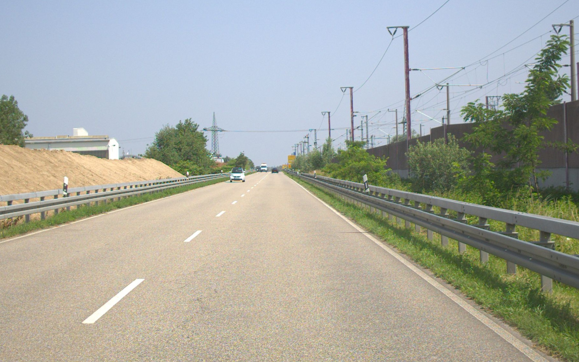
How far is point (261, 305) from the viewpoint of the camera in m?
12.3

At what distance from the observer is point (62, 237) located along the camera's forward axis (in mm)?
24143

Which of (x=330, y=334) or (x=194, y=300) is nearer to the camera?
(x=330, y=334)

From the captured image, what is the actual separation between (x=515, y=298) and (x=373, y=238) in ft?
39.7

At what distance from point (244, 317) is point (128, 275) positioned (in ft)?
15.0

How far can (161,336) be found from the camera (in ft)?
32.6

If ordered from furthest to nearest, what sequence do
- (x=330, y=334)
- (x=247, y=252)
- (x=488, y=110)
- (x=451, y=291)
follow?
(x=488, y=110) > (x=247, y=252) > (x=451, y=291) > (x=330, y=334)

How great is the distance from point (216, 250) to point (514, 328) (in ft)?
32.8

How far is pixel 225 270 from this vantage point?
16193 millimetres

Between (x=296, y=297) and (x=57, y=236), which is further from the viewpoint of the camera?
(x=57, y=236)

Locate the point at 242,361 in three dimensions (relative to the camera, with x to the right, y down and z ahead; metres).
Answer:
(-0.37, 1.42, 8.78)

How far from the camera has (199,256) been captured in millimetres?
18781

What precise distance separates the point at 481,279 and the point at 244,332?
4648 millimetres

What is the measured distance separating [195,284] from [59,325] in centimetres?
392

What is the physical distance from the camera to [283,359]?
345 inches

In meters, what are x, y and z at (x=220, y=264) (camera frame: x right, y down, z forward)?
(-1.07, 1.29, 17.32)

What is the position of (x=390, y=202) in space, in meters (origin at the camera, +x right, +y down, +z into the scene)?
(2.81, 0.60, 30.82)

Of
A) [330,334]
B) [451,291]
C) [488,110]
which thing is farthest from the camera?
[488,110]

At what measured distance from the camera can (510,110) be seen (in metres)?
30.5

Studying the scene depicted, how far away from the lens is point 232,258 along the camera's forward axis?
1825cm

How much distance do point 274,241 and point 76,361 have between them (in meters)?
13.9

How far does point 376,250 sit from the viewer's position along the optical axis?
2006 centimetres

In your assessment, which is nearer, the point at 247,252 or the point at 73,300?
the point at 73,300
